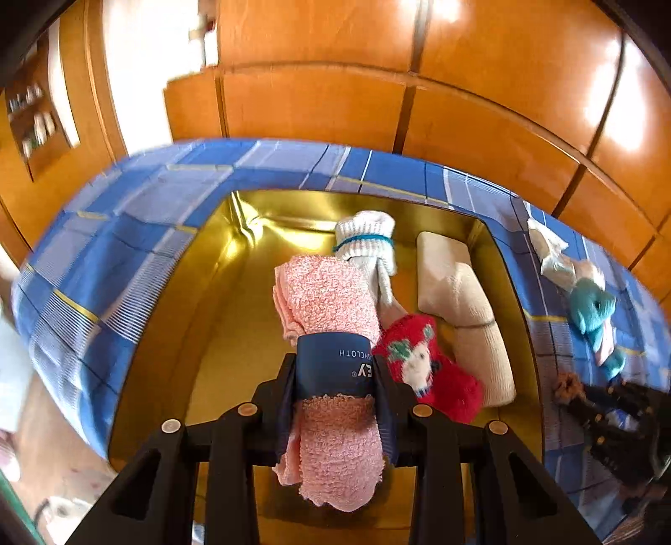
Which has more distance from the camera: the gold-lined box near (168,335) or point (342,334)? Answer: The gold-lined box near (168,335)
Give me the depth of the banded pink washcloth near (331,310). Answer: 12.0 cm
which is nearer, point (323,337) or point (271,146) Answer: Point (323,337)
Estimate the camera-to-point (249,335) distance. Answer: 20.2 cm
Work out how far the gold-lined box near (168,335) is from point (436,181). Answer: 41.2 cm
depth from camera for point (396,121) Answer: 38.2 cm
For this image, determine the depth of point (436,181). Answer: 36.4 cm
